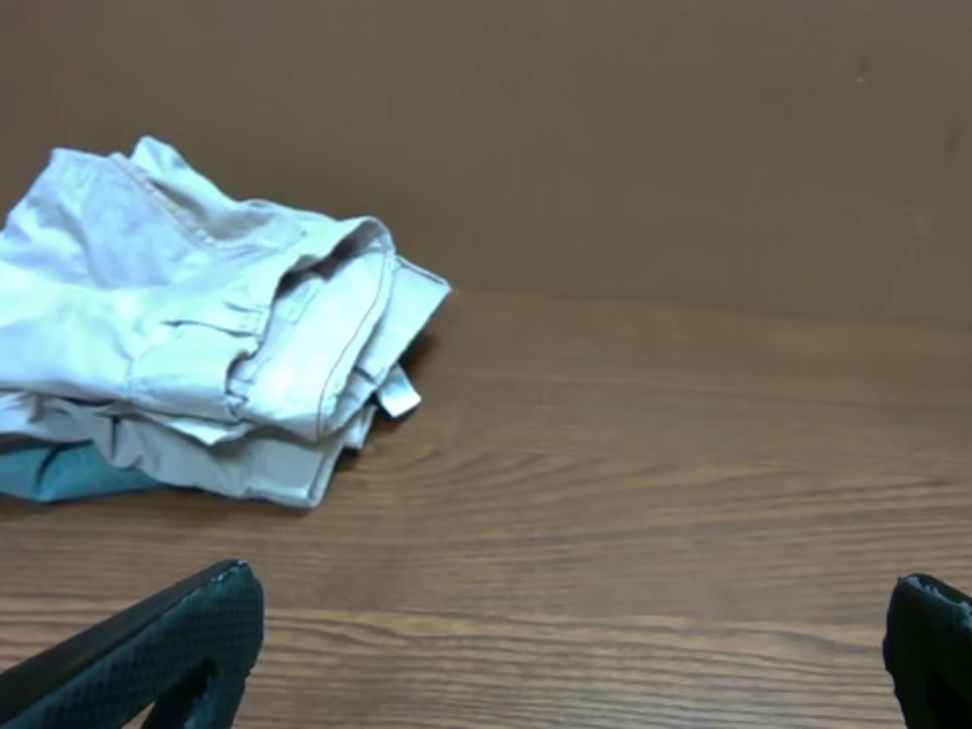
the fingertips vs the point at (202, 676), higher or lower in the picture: Higher.
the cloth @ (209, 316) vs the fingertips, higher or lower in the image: Higher.
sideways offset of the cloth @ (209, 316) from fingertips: Left: 19 cm.
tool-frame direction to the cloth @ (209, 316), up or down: Down.
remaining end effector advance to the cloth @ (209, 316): 25 cm.
